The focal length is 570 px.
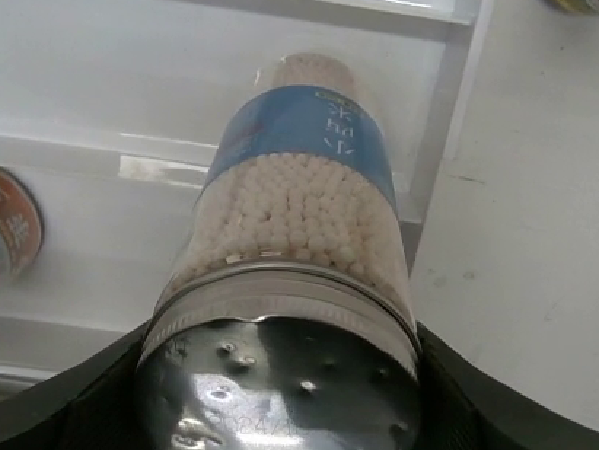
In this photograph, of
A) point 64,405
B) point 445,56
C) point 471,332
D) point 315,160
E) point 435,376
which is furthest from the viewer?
point 471,332

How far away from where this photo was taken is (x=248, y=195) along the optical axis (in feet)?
0.427

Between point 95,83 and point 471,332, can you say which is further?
point 471,332

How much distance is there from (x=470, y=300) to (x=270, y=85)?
0.165m

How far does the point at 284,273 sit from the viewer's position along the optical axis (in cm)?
10.5

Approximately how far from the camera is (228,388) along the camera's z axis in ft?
0.334

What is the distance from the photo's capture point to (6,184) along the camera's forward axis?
0.864ft

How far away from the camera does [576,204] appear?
0.897 feet

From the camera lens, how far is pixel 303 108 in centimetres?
16.8

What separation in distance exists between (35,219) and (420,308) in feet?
0.644

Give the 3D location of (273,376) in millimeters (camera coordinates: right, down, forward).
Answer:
(-5, 27, 100)

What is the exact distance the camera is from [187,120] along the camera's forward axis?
0.851 feet

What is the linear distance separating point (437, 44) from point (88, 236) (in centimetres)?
18.7

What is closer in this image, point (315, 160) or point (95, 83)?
point (315, 160)

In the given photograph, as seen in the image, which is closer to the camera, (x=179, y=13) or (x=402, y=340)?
(x=402, y=340)

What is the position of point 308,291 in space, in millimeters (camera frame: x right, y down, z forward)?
(2, 12, 101)

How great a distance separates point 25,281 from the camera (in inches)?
11.70

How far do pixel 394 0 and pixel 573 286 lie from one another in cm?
16.9

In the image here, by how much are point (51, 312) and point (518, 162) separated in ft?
0.819

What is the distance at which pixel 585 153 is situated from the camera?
0.864ft

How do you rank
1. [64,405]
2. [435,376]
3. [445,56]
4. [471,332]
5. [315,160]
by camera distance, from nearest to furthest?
[64,405]
[435,376]
[315,160]
[445,56]
[471,332]

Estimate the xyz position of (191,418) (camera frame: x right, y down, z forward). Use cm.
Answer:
(-2.0, 3.7, 10.5)

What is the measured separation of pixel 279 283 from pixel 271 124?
0.233ft
